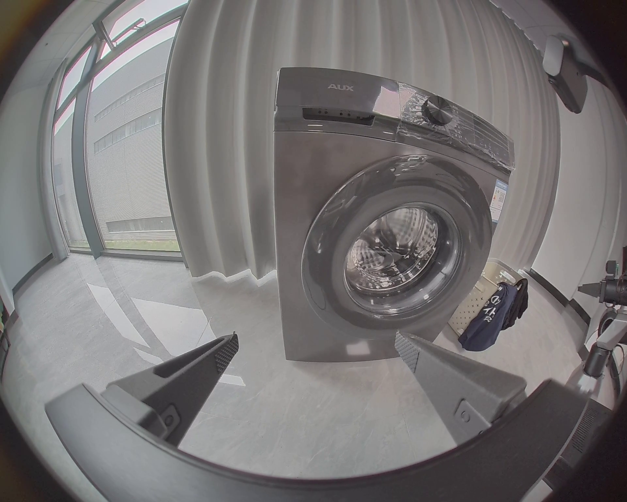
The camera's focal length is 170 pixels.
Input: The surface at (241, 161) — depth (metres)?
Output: 0.715
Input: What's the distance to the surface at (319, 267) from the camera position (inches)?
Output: 13.3
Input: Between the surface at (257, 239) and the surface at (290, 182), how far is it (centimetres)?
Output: 66.2
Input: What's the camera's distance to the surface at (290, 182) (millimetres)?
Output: 295
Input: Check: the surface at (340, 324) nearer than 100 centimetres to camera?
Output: yes
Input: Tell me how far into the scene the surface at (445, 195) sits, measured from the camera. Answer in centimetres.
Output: 29.8
